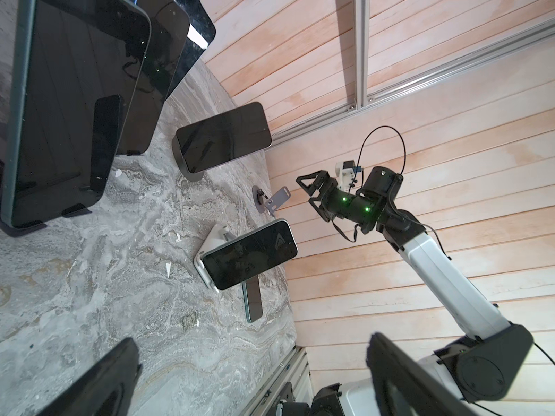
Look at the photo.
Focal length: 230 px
The camera is separated from the spot at [46, 115] by 0.116 meters.
Relative to the camera, the spot at [515, 303] sits at a depth of 0.690 meters.
Ranking the spot at [270, 338] and the spot at [382, 399] by depth, the farther comes out as the spot at [270, 338].
The estimated depth of the spot at [208, 340] from the camera is 0.349 meters.
Between the spot at [382, 399] and the spot at [46, 115], the distance is 0.201 meters.
The image puts the spot at [252, 357] at a depth of 0.457 meters.
